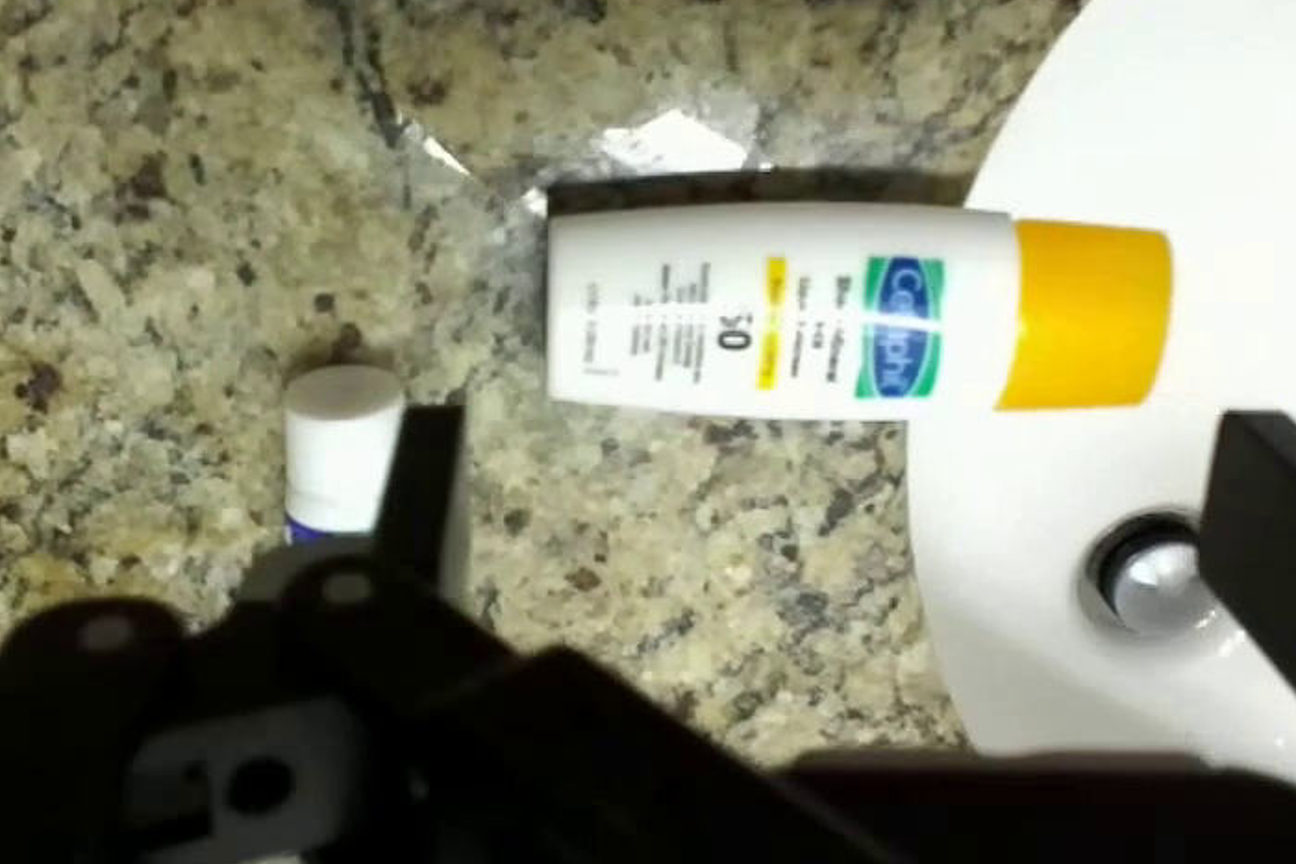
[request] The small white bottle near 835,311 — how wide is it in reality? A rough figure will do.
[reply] It measures about 41 mm.
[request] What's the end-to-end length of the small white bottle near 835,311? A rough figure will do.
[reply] Estimated 116 mm.
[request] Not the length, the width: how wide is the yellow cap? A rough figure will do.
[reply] Around 29 mm, I'd say.
